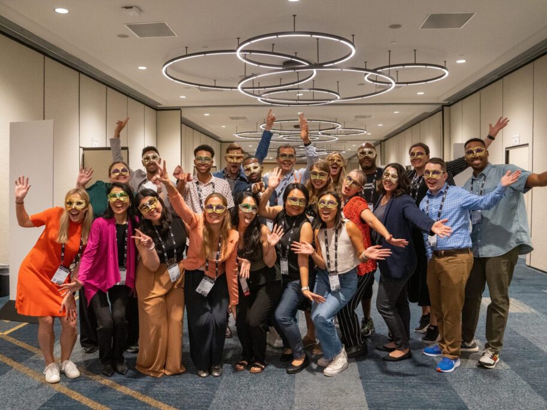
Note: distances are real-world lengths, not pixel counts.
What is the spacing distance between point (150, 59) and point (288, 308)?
22.4 ft

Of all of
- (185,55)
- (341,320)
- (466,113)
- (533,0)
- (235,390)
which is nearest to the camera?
(235,390)

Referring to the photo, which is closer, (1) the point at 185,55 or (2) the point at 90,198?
(2) the point at 90,198

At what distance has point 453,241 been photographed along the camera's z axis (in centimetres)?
340

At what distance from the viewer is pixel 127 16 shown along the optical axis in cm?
651

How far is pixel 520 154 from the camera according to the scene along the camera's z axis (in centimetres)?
848

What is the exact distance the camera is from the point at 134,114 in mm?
11639

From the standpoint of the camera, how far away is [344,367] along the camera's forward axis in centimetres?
351

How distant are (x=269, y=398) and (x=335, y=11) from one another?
530 cm

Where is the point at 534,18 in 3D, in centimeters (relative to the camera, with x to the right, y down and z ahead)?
(379, -271, 648)

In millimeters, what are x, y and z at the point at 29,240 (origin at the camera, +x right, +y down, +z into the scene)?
(-2785, 405, 5154)

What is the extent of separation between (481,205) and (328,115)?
11.6m

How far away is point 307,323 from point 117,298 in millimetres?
1691

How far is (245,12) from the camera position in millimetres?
6418

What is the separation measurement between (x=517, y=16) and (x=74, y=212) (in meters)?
6.51

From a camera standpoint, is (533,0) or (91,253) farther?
(533,0)

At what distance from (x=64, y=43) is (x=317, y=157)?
541 cm

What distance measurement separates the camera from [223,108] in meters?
13.2

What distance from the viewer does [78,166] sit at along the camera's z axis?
28.8ft

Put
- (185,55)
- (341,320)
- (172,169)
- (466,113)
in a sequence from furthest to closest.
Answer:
(172,169)
(466,113)
(185,55)
(341,320)

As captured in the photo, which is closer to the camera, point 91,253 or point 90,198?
point 91,253

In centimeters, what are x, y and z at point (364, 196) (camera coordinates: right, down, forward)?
(90, -8, 442)

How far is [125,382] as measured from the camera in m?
3.31
